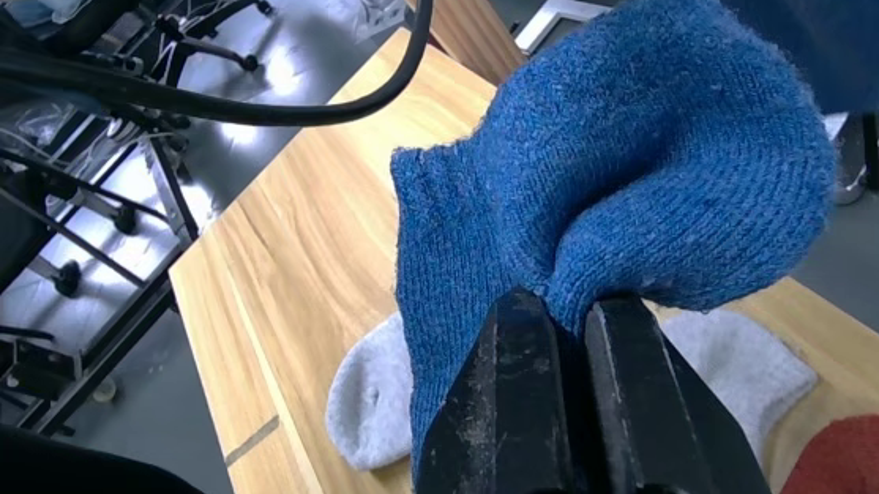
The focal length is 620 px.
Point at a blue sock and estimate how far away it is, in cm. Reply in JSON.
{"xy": [654, 160], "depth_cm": 9.5}
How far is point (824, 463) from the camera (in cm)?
21.7
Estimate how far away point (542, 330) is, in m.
0.080
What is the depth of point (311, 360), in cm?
38.4
